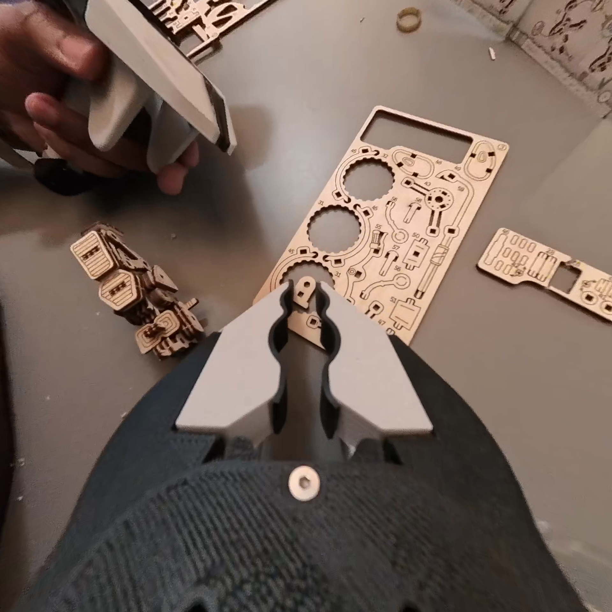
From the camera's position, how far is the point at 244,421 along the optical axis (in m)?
0.07

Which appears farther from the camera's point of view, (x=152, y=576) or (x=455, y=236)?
(x=455, y=236)

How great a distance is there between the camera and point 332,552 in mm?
42

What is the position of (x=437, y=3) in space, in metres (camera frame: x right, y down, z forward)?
(0.102, -0.235, 0.199)

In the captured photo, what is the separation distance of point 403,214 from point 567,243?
89 mm

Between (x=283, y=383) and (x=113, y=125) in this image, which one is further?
(x=113, y=125)

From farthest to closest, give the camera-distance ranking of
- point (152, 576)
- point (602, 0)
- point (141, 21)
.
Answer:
point (602, 0)
point (141, 21)
point (152, 576)

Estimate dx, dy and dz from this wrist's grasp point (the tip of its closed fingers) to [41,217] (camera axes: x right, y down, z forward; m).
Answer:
(-0.211, -0.056, 0.052)

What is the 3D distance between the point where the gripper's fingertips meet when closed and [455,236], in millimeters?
91

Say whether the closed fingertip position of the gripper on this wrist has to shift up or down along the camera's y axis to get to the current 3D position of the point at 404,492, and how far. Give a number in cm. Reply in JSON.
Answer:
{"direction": "down", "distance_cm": 5.0}

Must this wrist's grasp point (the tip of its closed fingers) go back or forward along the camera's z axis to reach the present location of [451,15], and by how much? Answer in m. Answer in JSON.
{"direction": "forward", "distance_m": 0.041}

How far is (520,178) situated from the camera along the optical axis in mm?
155

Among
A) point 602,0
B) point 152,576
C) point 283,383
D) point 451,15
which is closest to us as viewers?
point 152,576

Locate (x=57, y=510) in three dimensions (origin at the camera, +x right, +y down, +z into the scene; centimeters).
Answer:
(-14.1, 11.7, 14.6)

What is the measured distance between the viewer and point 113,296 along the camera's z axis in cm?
12.6

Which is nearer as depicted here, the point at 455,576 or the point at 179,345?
the point at 455,576

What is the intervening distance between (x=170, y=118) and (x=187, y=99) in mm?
57

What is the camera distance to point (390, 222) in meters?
0.16

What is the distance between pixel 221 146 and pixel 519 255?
0.16 metres

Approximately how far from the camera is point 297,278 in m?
0.16

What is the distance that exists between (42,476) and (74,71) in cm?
21.5

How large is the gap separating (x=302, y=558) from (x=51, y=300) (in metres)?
0.23

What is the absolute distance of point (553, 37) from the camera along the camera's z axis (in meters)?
0.16

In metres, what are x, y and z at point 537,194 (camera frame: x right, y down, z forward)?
(0.136, -0.066, 0.151)

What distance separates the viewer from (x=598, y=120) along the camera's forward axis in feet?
0.51

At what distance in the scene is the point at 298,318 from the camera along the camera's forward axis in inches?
6.00

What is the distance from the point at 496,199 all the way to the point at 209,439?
0.626 feet
